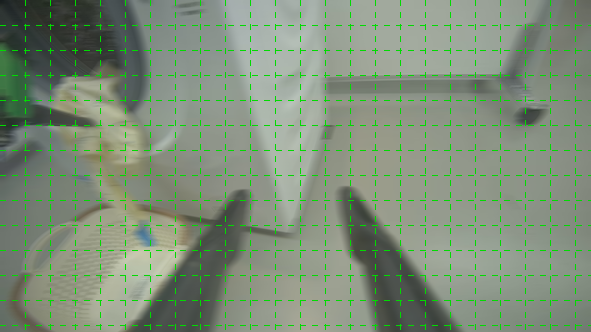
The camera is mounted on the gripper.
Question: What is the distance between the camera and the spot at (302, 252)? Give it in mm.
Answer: 480

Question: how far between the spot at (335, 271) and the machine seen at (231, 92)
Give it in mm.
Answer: 374

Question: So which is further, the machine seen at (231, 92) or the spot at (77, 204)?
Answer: spot at (77, 204)

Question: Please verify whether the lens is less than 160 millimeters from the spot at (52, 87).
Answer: No

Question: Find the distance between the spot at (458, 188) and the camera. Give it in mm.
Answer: 534

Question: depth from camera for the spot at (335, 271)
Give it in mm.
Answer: 444

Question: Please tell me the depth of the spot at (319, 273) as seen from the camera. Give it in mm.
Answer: 446

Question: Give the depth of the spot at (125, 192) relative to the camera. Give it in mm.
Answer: 406

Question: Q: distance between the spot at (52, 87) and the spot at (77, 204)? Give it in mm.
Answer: 463

